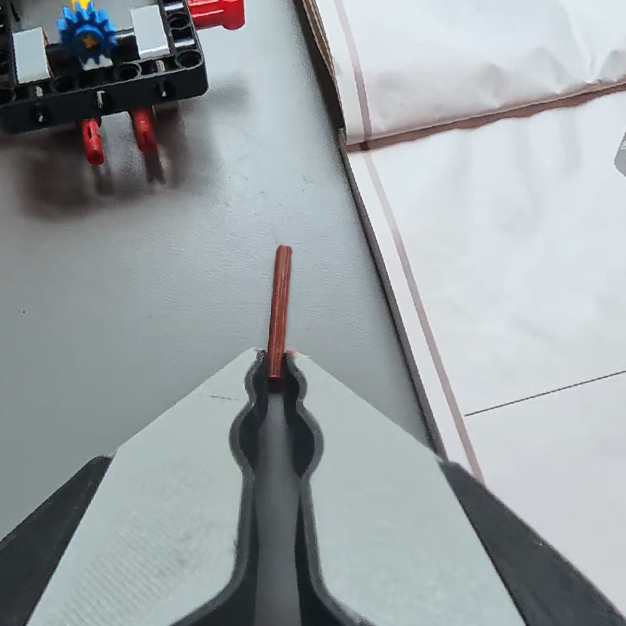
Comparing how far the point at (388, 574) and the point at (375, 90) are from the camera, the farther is the point at (375, 90).
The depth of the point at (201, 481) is 9cm.
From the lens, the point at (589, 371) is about 16cm away.
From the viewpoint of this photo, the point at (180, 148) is 18cm away.
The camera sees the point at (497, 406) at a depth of 15cm.
